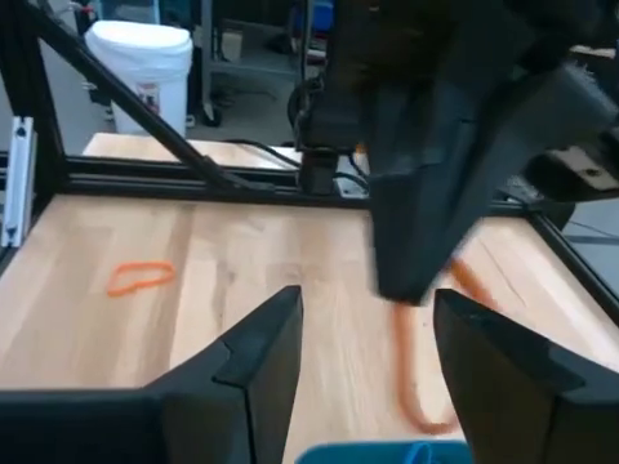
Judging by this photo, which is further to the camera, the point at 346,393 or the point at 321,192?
the point at 321,192

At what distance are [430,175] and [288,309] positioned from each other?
0.174ft

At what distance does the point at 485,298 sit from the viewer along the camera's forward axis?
1.735ft

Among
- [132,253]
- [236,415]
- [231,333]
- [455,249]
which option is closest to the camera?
[236,415]

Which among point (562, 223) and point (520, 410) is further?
point (562, 223)

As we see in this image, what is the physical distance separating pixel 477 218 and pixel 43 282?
472 millimetres

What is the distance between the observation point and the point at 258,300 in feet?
1.551

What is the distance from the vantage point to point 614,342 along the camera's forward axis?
49.6 cm

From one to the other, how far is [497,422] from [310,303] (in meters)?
0.413

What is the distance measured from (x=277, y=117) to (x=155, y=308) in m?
2.473

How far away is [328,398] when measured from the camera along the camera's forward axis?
388 mm

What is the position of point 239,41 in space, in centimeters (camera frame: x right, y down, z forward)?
(-47.4, -129.2, 286.6)

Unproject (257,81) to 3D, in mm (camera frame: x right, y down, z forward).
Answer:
(-401, -1164, 3268)

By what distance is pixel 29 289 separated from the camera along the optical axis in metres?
0.443

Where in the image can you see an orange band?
(405, 367)

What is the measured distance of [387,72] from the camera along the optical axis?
0.429 feet

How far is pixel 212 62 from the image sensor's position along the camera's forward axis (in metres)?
2.548

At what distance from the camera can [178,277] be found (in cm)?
48.5
